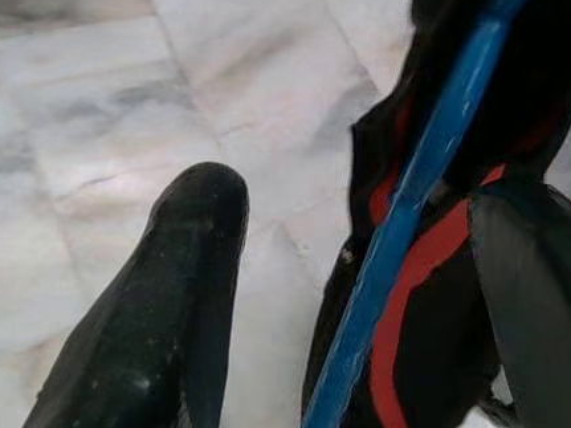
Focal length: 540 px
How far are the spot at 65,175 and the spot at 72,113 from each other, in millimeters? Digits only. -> 121
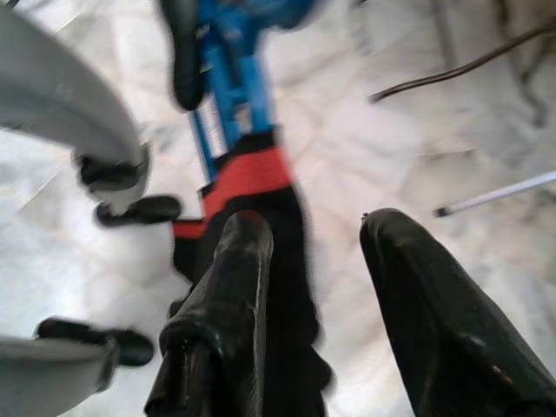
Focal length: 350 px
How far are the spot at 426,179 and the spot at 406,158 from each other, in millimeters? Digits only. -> 86
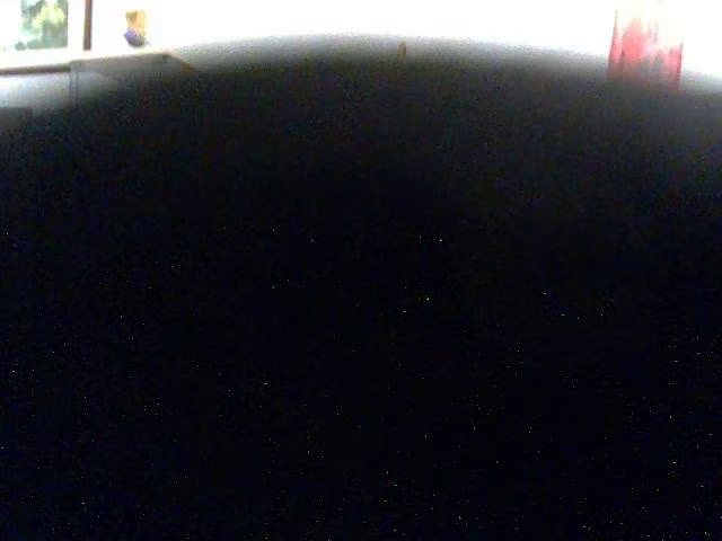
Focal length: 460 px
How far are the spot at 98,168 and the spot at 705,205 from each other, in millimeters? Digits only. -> 135
